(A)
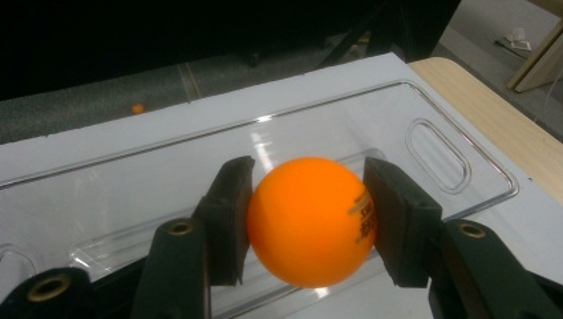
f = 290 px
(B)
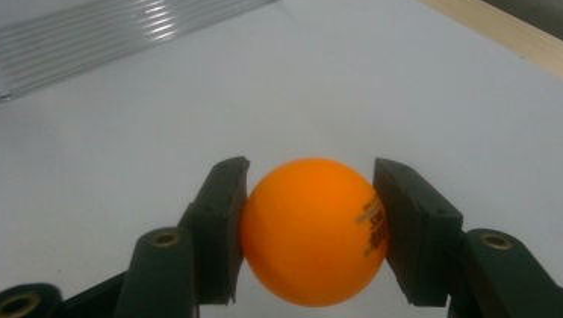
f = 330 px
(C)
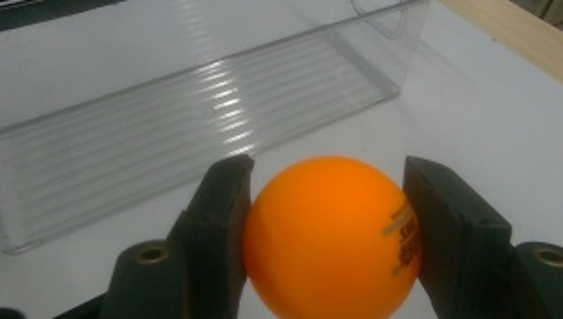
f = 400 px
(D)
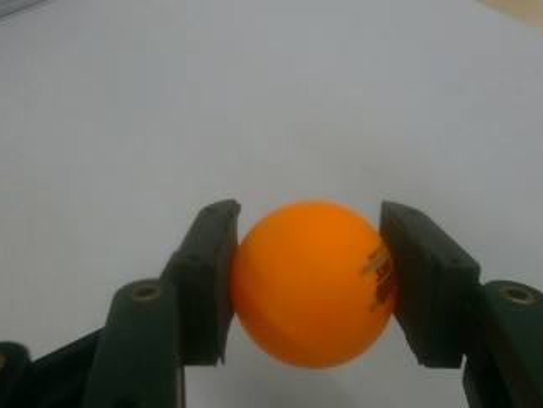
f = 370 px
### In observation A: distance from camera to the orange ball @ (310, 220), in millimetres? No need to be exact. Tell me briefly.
Around 66 mm.

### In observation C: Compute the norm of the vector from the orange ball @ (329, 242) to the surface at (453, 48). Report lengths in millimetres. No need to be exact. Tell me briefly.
Somewhere around 285 mm.

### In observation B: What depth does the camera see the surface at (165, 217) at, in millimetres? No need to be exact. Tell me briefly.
184 mm from the camera.

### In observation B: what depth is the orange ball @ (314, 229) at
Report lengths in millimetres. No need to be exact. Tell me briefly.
Maybe 75 mm.

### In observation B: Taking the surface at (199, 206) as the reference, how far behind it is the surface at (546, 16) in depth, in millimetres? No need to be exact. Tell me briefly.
By about 1518 mm.

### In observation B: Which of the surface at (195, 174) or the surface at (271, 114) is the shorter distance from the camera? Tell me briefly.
The surface at (195, 174), by the look of it.

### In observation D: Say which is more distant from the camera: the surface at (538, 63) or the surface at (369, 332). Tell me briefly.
Looks like the surface at (538, 63).

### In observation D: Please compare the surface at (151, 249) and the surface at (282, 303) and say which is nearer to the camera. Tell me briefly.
The surface at (282, 303), it seems.

